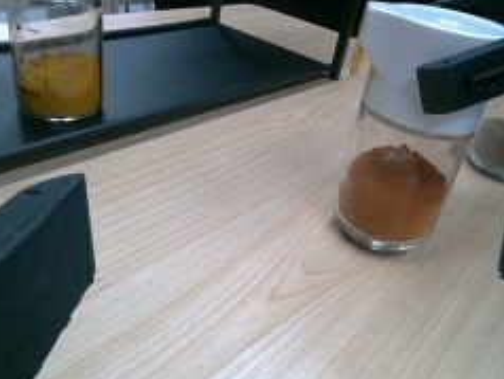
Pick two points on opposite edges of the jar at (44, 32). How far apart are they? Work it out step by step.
Real size ≈ 6.0 cm
Edges: (9, 32), (100, 32)
Apparent size = 100 − 9 = 91 px
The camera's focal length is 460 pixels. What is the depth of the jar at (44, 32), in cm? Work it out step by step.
Distance from the camera = focal length × real size / apparent size = 460 × 6.0 / 91 = 30.3 cm
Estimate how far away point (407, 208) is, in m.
0.253
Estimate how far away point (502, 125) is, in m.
0.378
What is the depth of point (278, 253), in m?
0.263
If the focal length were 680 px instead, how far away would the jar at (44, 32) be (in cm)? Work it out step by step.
Distance from the camera = focal length × real size / apparent size = 680 × 6.0 / 91 = 44.8 cm
